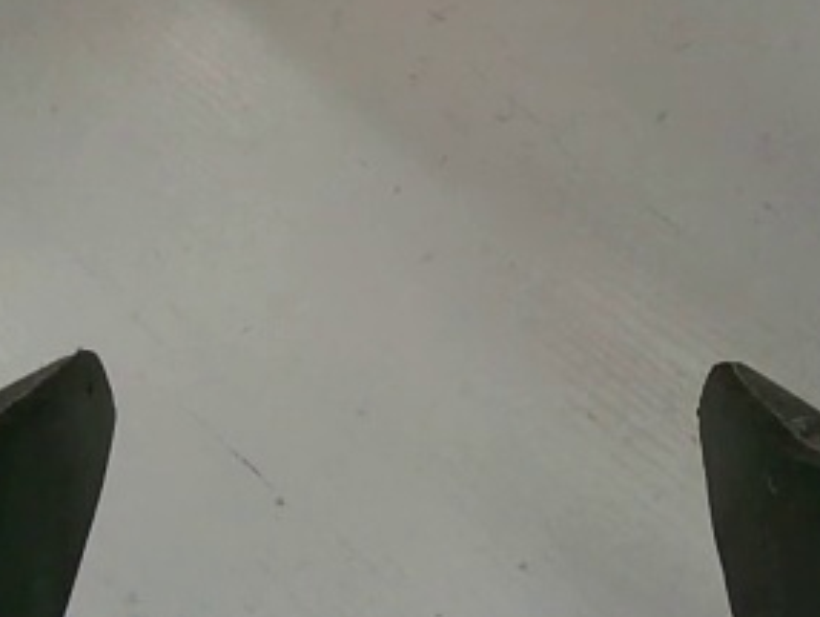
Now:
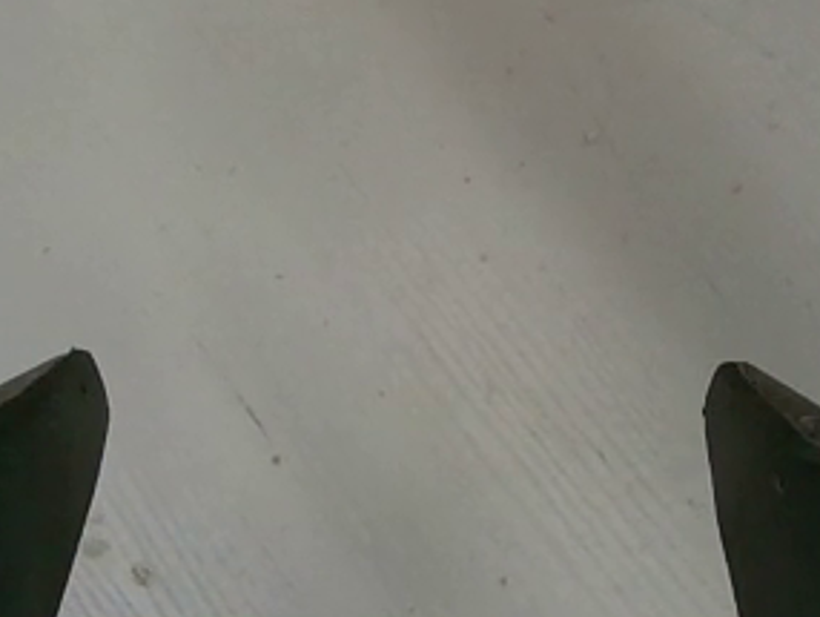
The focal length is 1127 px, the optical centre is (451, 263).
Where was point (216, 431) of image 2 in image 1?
[220, 490]
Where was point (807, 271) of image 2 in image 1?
[755, 174]
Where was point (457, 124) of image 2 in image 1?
[375, 142]
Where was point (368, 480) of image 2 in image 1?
[369, 499]
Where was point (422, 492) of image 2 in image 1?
[423, 497]
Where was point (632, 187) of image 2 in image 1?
[556, 148]
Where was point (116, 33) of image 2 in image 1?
[62, 158]
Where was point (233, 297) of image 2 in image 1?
[209, 361]
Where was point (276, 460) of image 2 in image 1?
[280, 502]
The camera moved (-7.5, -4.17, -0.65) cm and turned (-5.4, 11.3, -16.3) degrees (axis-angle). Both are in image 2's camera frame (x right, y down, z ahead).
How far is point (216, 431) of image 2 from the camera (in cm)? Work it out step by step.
In image 1: (220, 490)
Lens distortion: small
With the camera's turn undone = (220, 490) rotated by (5.4, -11.3, 16.3) degrees = (-61, 284)
Parallax in x = -61 - 216 = -277 px
Pixels from centre = -61 - 451 = -512 px
Depth = (focal length × move right - pixels from centre × move ahead) / parallax = (1127 × (-7.5) - (-512) × (-0.65)) / (-277) = (-8452.5 - 332.8) / (-277) = -8785.3 / (-277) = 31.7 cm
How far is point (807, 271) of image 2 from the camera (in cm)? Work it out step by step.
In image 1: (755, 174)
Lens distortion: small
With the camera's turn undone = (755, 174) rotated by (5.4, -11.3, 16.3) degrees = (557, 128)
Parallax in x = 557 - 807 = -250 px
Pixels from centre = 557 - 451 = 106 px
Depth = (focal length × move right - pixels from centre × move ahead) / parallax = (1127 × (-7.5) - 106 × (-0.65)) / (-250) = (-8452.5 - (-68.9)) / (-250) = -8383.6 / (-250) = 33.5 cm
